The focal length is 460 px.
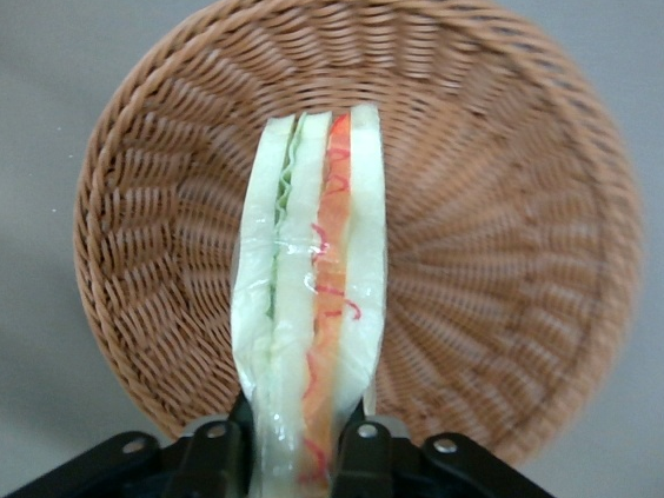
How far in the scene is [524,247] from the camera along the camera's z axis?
0.263m

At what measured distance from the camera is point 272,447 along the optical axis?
126mm

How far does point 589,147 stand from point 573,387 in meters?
0.125

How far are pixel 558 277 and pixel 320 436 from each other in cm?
18.3

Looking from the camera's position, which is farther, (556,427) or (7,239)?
(7,239)

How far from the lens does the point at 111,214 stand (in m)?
0.248

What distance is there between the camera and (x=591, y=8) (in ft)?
0.796

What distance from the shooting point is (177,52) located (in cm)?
21.1

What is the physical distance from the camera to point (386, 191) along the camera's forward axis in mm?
264

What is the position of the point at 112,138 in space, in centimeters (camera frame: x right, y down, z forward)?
(-10.7, -5.4, 22.4)

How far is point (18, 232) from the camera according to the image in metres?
0.305

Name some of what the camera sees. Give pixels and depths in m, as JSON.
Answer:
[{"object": "sandwich", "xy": [309, 314], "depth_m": 0.135}, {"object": "basket", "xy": [525, 243], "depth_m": 0.262}]

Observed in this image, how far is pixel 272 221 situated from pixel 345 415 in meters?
0.062

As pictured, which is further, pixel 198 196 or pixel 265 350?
pixel 198 196

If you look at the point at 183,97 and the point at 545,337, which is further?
the point at 545,337

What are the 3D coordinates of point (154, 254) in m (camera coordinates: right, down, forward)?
(-0.107, 0.004, 0.277)

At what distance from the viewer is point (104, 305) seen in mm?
255

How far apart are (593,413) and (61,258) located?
14.82 inches
